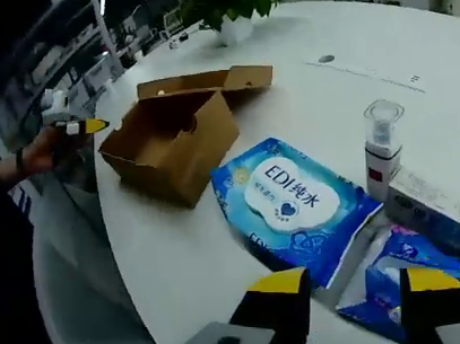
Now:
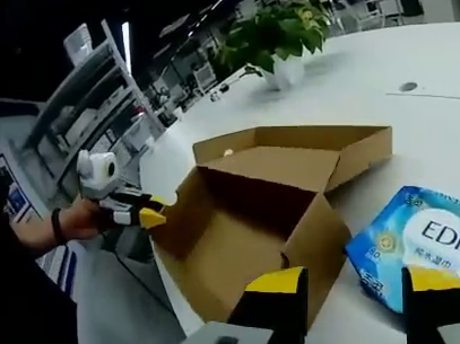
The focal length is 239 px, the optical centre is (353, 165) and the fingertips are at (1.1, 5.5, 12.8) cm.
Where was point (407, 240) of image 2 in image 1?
[253, 176]
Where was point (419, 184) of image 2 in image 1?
[280, 136]
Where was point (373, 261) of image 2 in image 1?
[226, 186]
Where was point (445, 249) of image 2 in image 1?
[276, 187]
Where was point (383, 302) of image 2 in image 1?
[226, 216]
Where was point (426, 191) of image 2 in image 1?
[282, 143]
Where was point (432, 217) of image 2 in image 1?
[278, 162]
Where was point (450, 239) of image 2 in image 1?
[282, 180]
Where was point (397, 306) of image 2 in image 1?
[236, 222]
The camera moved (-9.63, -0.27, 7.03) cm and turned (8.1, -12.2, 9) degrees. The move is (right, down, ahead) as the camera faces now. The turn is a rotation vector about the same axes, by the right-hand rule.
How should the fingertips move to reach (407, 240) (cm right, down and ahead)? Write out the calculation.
Match in image 1: (253, 176)
Lens distortion: too large to triangulate
Depth by eye ≈ 19.3 cm
Right of the camera ≈ 4.6 cm
Down from the camera ≈ 6.5 cm
From the fingertips = (right, down, depth) - fingertips = (4.6, 6.5, 19.3) - (1.1, 5.5, 12.8) = (3.5, 1.0, 6.5) cm
If I closed now, would that point be between the fingertips? no
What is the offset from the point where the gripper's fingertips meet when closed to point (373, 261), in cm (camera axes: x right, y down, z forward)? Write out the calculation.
Match in image 1: (226, 186)
Lens distortion: too large to triangulate
Depth by eye ≈ 18.6 cm
Right of the camera ≈ 1.6 cm
Down from the camera ≈ 8.0 cm
From the fingertips = (right, down, depth) - fingertips = (1.6, 8.0, 18.6) - (1.1, 5.5, 12.8) = (0.5, 2.5, 5.8) cm
If I closed now, would that point be between the fingertips? no
